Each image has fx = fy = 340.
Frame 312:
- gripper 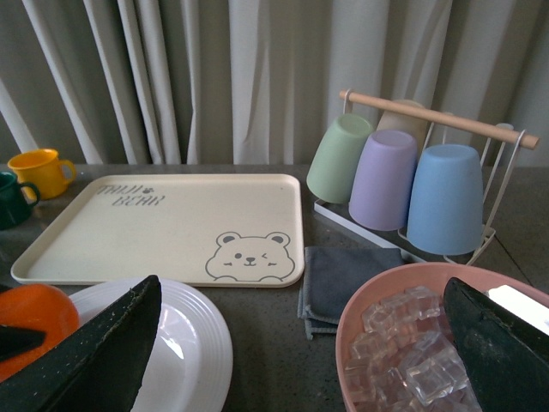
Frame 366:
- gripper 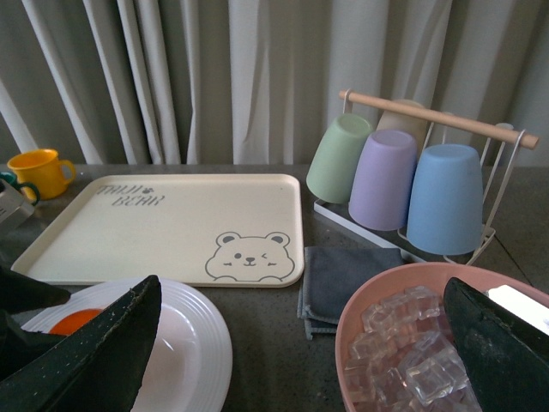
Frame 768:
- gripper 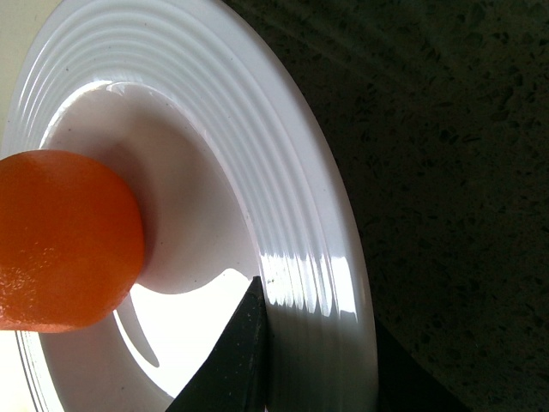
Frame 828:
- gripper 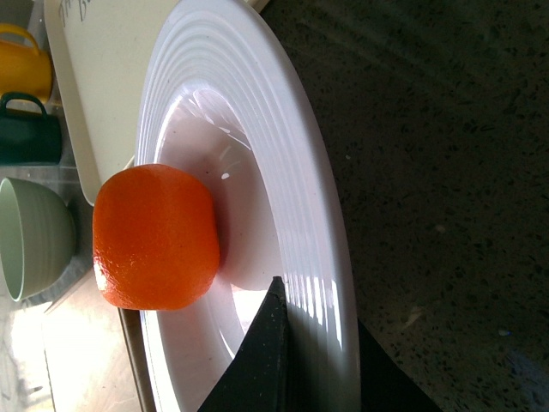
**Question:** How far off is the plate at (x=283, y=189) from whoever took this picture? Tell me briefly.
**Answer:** Depth: 7.6 centimetres.

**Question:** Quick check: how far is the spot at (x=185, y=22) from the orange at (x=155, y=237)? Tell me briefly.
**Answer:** Just about 8.2 centimetres.

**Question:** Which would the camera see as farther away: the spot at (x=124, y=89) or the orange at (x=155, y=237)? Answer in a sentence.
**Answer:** That's the spot at (x=124, y=89).

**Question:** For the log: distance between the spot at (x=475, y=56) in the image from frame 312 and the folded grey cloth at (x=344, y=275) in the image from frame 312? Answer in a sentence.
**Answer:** I get 43.1 centimetres.

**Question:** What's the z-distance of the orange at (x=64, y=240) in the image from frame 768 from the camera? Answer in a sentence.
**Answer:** It's about 11.2 centimetres away.

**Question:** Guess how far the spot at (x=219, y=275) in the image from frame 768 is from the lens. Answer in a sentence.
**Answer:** The spot at (x=219, y=275) in the image from frame 768 sits about 12.2 centimetres away.

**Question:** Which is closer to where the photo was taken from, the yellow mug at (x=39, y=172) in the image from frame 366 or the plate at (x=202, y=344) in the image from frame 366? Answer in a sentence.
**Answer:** That's the plate.

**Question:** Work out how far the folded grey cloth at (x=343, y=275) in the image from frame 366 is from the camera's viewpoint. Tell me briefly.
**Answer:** Depth: 40.5 centimetres.

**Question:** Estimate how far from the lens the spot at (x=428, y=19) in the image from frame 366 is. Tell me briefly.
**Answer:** 50.4 centimetres or so.

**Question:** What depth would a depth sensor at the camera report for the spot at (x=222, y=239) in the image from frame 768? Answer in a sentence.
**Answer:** The depth is 11.8 centimetres.

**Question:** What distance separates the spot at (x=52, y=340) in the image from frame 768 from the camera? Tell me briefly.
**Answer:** Maybe 16.5 centimetres.

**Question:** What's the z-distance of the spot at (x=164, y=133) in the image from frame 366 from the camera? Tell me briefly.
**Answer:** About 65.9 centimetres from the camera.

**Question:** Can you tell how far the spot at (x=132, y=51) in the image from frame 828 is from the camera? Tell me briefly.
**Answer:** Close to 26.5 centimetres.

